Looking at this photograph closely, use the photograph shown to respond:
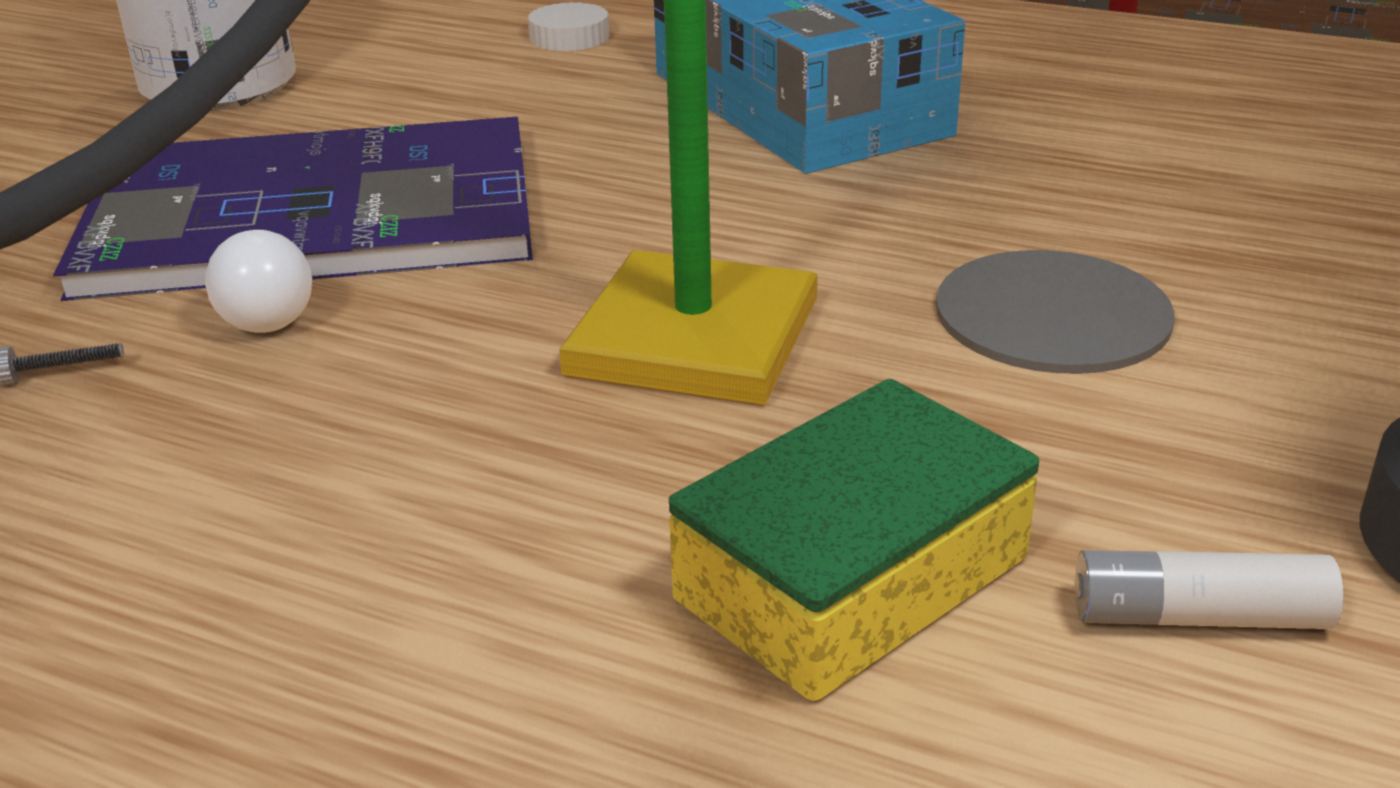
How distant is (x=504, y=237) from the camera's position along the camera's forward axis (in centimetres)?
60.9

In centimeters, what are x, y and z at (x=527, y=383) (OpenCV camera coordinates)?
(-6.4, -0.4, 53.5)

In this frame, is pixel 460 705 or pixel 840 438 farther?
pixel 840 438

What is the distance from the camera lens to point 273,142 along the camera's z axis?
69.9cm

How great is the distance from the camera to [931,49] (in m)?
0.68

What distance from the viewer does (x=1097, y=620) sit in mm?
411

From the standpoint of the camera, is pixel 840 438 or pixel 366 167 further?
pixel 366 167

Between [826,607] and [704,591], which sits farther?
[704,591]

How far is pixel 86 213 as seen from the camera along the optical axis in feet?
2.09

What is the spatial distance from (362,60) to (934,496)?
0.54 m

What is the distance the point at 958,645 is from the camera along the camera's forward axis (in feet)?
1.35

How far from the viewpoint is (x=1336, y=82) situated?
0.77m

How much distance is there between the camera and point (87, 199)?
214 mm

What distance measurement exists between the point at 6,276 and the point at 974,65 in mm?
501

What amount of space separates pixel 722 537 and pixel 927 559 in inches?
2.27

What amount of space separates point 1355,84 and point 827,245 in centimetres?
33.9

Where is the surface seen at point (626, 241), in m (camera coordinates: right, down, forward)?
(-0.032, -0.066, 0.630)
